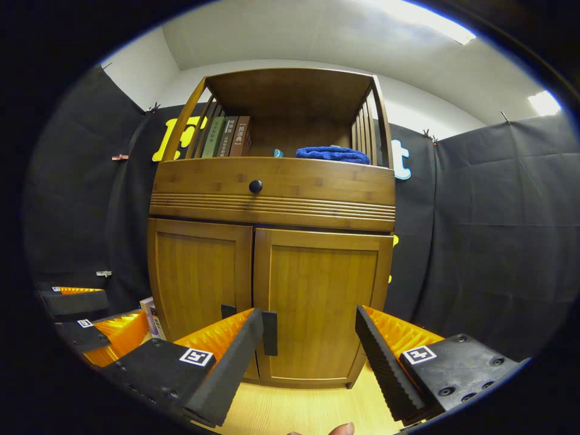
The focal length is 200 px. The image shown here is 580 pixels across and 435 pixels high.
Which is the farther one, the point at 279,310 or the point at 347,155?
the point at 347,155

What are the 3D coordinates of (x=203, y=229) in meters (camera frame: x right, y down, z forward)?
(-0.175, 0.027, 0.363)

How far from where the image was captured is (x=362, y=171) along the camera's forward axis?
0.364 metres

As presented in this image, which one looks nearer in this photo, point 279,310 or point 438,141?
point 279,310

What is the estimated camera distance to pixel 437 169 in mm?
944

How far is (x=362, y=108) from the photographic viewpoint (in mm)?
577

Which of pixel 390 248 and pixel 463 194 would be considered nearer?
pixel 390 248

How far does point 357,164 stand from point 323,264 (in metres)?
0.237

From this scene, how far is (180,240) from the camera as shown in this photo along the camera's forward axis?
36.7cm

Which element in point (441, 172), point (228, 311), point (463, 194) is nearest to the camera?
point (228, 311)

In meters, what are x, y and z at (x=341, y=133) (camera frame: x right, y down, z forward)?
(0.223, -0.428, 0.772)

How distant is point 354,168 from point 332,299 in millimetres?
302

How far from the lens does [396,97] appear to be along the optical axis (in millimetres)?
1029

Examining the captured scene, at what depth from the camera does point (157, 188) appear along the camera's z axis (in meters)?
0.374

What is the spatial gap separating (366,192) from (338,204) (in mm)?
66

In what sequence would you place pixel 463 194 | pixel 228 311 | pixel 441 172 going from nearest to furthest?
pixel 228 311 < pixel 463 194 < pixel 441 172

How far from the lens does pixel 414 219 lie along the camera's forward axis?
910 mm

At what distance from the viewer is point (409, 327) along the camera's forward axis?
84mm

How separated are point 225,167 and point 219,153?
0.899ft

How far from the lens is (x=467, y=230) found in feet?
2.252

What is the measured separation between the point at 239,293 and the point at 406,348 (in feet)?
1.135

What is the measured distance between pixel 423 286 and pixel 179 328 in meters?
1.221

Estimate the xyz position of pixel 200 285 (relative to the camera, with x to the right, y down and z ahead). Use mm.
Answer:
(-193, 161, 360)
